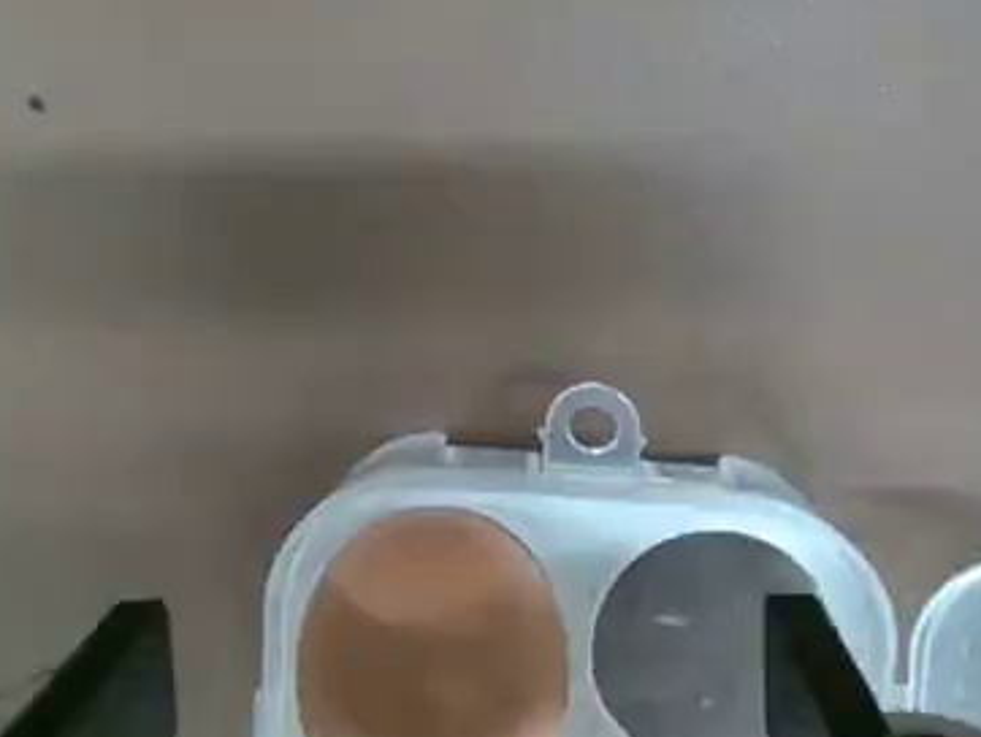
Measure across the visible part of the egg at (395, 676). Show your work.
Actual size ≈ 4.1 cm
Edge pixels: (296, 676), (567, 676)
Apparent size = 567 − 296 = 271 px
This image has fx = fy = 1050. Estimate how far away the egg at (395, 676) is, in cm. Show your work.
Depth = focal length × actual size ÷ apparent size = 1050 × 4.1 ÷ 271 = 15.9 cm
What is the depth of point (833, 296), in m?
0.199
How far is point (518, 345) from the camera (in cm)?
20.1
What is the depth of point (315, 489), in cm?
20.3
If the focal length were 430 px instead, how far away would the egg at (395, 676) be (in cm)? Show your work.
Depth = focal length × actual size ÷ apparent size = 430 × 4.1 ÷ 271 = 6.5 cm
